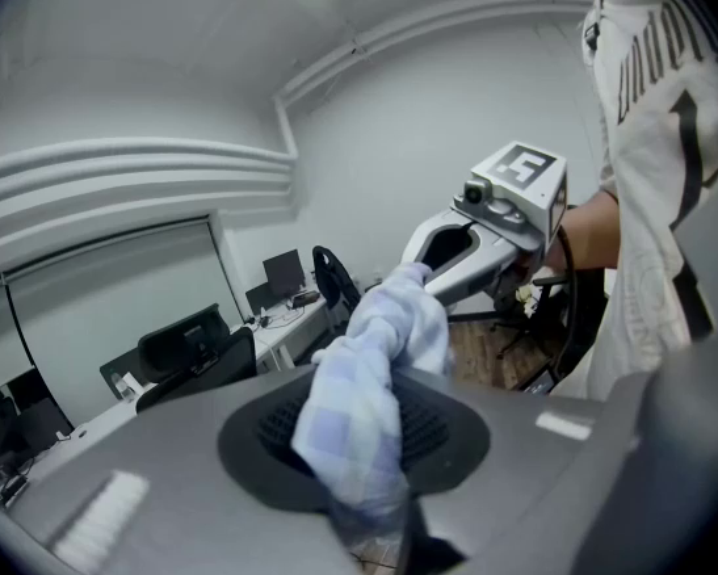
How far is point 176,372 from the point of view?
0.42m

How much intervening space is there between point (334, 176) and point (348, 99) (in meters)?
0.81

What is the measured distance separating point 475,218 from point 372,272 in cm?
190.4

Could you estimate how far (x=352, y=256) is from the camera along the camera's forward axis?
2.09 m

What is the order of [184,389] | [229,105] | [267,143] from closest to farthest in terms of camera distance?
[184,389] → [229,105] → [267,143]

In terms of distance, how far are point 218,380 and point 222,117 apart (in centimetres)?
213.2

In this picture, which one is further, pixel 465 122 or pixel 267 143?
pixel 267 143

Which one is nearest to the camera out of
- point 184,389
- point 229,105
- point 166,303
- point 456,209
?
point 456,209

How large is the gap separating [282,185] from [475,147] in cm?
192.4

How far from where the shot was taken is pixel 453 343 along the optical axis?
164.5 cm

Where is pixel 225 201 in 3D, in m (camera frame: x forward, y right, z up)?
(1.367, -1.133, 0.720)

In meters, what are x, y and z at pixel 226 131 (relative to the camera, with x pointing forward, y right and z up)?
(1.259, -1.198, 1.413)

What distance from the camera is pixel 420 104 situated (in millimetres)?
1290

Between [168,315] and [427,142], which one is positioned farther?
[427,142]

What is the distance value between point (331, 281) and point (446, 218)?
132.9 centimetres

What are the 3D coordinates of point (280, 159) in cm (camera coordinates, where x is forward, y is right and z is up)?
(128.8, -60.8, 99.9)

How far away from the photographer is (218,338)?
56.4cm

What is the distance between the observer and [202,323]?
49.2 cm

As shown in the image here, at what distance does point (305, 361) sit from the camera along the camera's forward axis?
2016 millimetres

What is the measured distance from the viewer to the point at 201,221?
132.1 cm

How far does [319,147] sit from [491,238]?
7.155 feet

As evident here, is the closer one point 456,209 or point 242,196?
point 456,209

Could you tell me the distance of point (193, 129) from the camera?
0.99 meters
